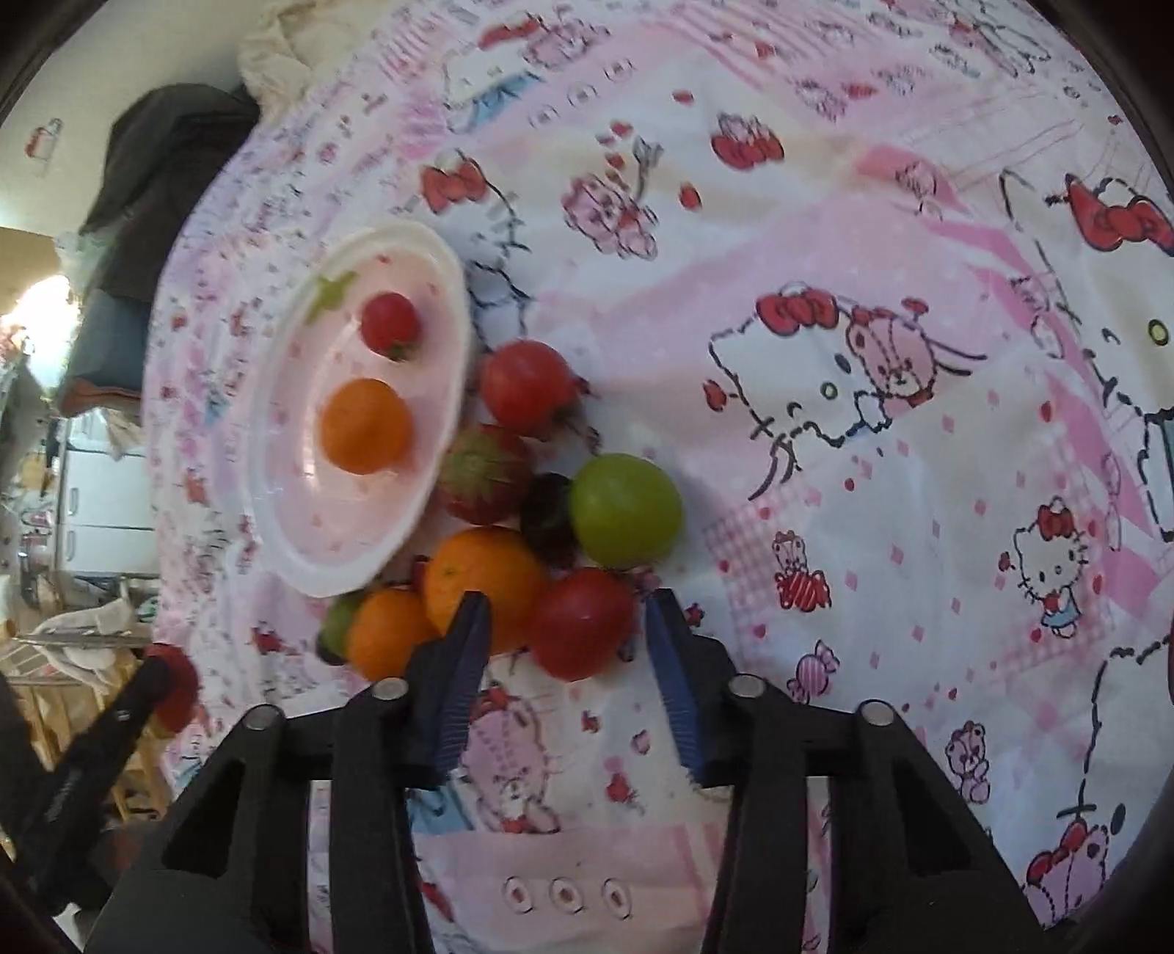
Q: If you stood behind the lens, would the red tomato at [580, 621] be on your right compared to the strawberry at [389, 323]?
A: yes
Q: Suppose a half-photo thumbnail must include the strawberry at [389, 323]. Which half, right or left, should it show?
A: left
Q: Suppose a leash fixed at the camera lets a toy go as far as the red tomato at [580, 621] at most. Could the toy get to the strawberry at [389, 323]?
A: no
